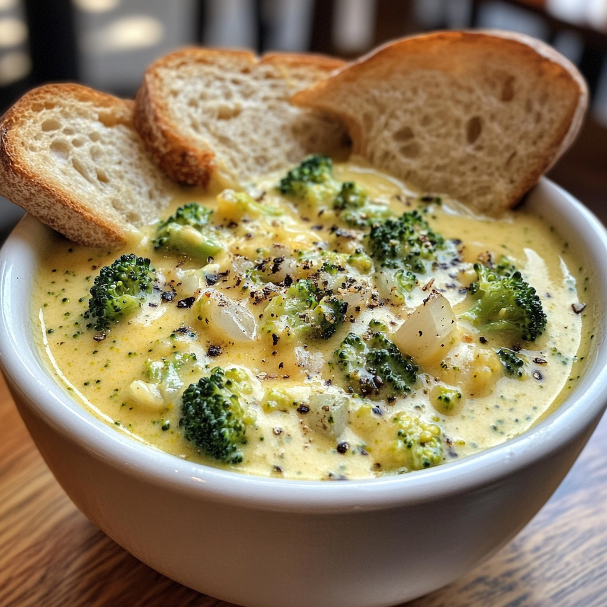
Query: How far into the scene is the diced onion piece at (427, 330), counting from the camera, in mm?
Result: 264
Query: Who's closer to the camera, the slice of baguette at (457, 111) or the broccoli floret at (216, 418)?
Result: broccoli floret
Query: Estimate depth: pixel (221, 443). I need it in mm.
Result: 237
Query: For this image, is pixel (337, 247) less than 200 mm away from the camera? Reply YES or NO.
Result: NO.
